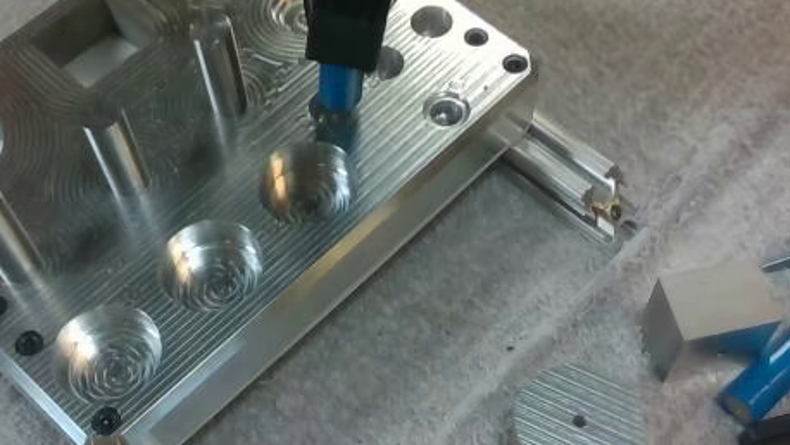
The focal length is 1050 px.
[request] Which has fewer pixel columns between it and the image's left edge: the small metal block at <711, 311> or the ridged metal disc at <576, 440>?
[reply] The ridged metal disc.
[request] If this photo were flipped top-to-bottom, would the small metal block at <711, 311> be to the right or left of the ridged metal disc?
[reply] Right.
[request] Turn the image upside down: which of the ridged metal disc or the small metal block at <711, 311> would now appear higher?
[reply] The ridged metal disc.
